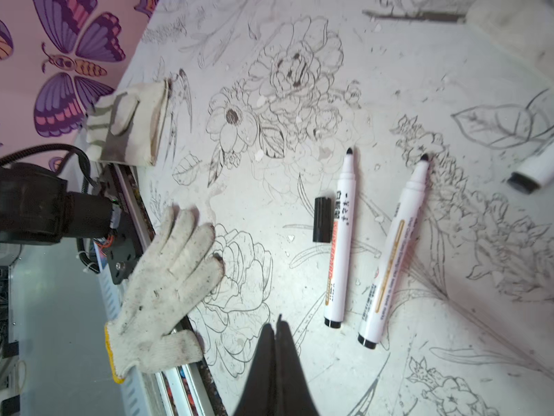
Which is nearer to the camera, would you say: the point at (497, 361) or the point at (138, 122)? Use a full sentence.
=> Looking at the point at (497, 361) and the point at (138, 122), the camera sits closer to the point at (497, 361).
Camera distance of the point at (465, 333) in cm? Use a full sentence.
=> The distance between the lens and the point at (465, 333) is 14.2 centimetres.
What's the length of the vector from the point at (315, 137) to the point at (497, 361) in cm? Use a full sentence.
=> The distance from the point at (315, 137) to the point at (497, 361) is 18.2 centimetres.
